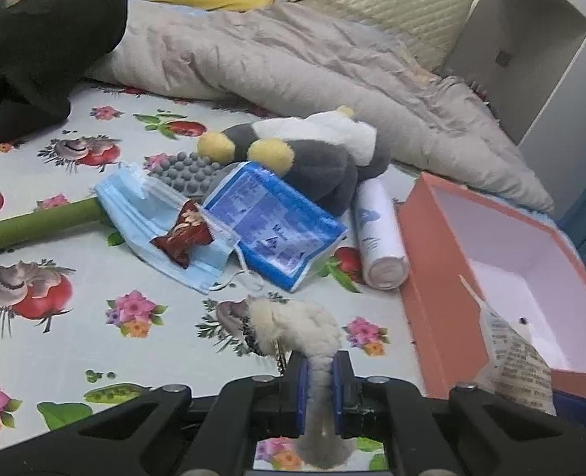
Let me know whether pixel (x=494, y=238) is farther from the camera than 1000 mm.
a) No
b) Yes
a
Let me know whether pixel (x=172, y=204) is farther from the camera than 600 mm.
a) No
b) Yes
a
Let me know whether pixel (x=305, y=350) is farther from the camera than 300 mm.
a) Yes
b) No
b
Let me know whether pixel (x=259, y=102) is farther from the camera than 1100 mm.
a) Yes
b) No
b
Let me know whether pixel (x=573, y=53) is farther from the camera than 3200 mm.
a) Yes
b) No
b
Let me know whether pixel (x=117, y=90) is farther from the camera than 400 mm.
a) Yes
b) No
a
